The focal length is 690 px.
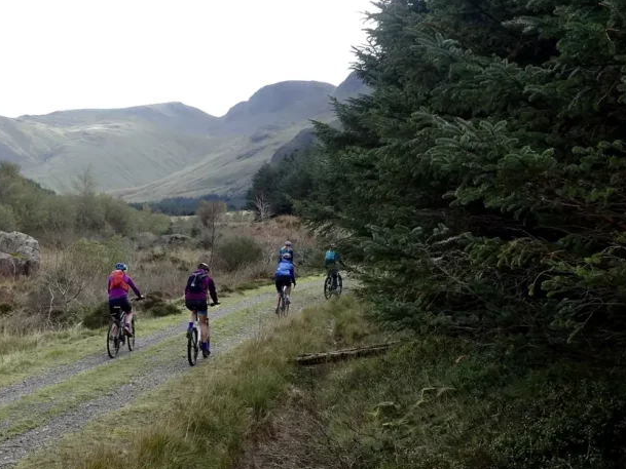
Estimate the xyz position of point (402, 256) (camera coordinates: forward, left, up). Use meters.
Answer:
(6.51, -0.72, -0.16)

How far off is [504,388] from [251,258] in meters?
32.1

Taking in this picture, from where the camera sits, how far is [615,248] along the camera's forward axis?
4163 mm

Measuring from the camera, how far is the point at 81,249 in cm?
3243

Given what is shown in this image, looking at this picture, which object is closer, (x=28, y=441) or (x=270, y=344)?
(x=28, y=441)

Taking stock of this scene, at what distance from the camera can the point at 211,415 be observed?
31.8 feet

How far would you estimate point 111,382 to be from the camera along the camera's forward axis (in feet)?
42.2

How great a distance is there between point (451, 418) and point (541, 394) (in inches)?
32.2

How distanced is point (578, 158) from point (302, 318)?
41.7ft

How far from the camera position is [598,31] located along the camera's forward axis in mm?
3796

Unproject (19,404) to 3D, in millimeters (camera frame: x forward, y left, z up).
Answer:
(11195, 4920, -2877)

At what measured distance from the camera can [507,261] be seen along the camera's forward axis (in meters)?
4.84

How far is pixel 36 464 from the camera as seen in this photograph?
333 inches

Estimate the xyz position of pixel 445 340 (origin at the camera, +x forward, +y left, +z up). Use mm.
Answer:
(8119, -1305, -1083)

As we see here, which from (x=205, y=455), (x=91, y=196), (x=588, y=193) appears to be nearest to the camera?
(x=588, y=193)

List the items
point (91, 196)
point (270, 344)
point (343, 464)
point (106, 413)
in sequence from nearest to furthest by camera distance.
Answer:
point (343, 464) → point (106, 413) → point (270, 344) → point (91, 196)

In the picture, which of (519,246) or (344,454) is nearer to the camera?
(519,246)

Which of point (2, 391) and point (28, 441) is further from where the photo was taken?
point (2, 391)

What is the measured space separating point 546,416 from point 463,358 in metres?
1.52

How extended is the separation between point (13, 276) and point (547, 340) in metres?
31.9

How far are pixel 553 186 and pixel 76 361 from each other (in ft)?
42.4

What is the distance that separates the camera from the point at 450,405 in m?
7.93

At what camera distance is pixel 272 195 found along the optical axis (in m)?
71.4
